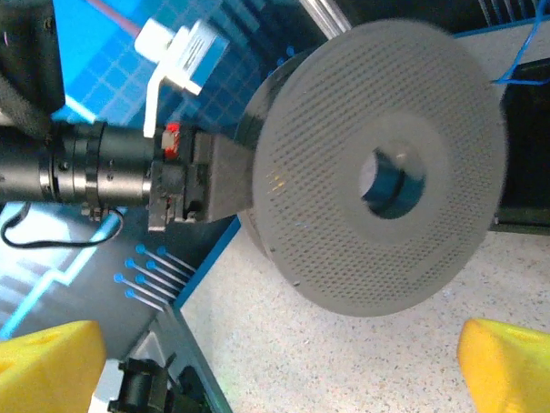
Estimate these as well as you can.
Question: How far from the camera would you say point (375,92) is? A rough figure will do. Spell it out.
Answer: Twenty-two centimetres.

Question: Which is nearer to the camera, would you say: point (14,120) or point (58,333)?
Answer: Point (58,333).

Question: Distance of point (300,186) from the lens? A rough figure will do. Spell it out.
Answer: Twenty-two centimetres.

